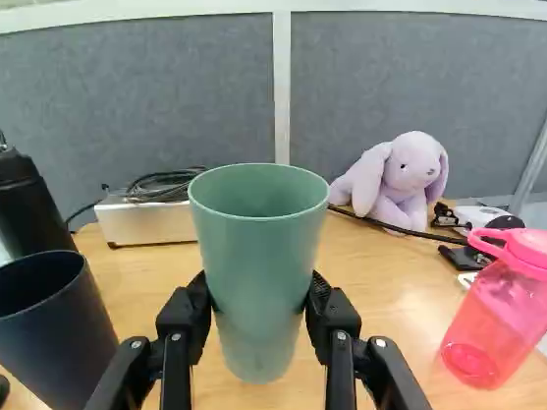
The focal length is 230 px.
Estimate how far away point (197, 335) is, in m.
0.132
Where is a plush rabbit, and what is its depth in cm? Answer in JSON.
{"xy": [399, 177], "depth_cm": 47.2}
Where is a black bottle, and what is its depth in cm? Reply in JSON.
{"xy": [12, 193], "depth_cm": 27.7}
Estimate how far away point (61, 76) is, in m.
0.525
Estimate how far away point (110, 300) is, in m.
0.387
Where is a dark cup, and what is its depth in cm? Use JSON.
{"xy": [36, 313], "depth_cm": 15.5}
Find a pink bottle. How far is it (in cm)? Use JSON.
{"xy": [512, 303], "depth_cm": 20.0}
